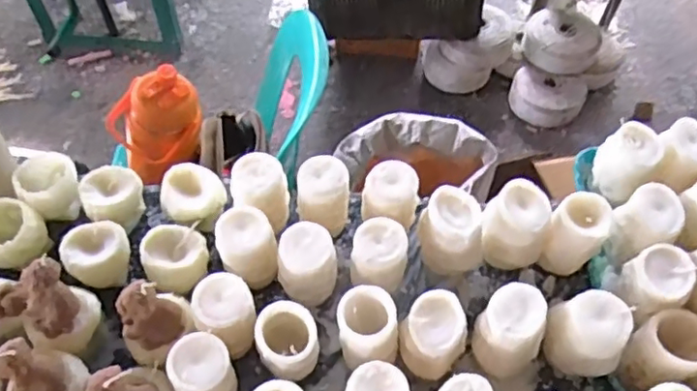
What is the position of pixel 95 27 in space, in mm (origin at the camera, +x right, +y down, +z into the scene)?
(-796, -528, 1915)

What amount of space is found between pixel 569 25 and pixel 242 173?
1369mm

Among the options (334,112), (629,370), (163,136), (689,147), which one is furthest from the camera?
(334,112)

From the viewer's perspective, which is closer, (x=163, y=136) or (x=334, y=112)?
(x=163, y=136)

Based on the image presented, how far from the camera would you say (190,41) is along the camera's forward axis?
1933mm

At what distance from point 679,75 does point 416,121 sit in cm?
115.7

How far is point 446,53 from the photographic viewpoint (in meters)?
1.75

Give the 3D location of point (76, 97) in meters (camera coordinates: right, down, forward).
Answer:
(-0.802, -0.290, 1.798)

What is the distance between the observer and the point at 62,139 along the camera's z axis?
5.640ft

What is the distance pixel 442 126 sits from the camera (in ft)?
3.53

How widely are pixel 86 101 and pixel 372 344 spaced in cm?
148.9

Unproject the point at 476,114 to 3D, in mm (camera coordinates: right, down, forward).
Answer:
(377, -237, 1788)

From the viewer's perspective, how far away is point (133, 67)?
6.241 feet

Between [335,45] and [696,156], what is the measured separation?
52.18 inches

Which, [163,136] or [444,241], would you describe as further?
[163,136]

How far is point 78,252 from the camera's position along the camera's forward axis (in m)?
0.68

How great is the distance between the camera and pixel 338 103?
1818 millimetres

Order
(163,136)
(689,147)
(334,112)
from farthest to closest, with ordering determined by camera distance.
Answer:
1. (334,112)
2. (163,136)
3. (689,147)

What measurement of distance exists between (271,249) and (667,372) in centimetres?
42.8

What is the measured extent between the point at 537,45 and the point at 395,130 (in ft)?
2.78

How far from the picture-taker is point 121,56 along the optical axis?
192.7 centimetres

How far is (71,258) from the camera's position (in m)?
0.68

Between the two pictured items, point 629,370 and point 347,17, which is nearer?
point 629,370
